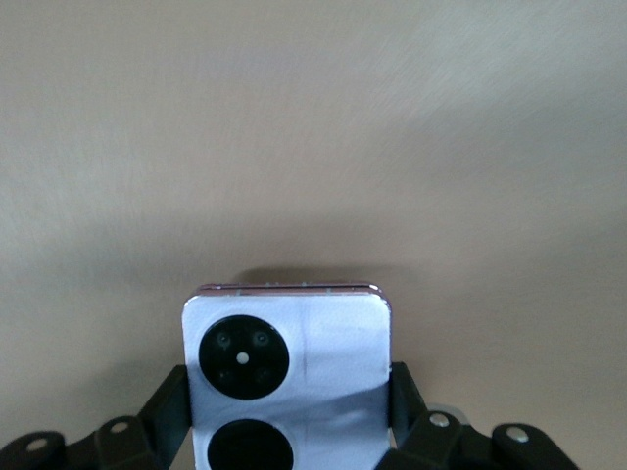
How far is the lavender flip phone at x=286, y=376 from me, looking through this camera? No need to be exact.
130 millimetres
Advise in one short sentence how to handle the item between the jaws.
Grip it gently by its side edges and avoid pressing on or scratching the round black panels.
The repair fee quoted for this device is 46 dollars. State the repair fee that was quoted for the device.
The quoted repair fee is 46 dollars.
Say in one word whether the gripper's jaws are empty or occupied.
Occupied
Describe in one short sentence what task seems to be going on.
A gripper seems to be grasping a phone by its sides, perhaps to pick it up or put it down.
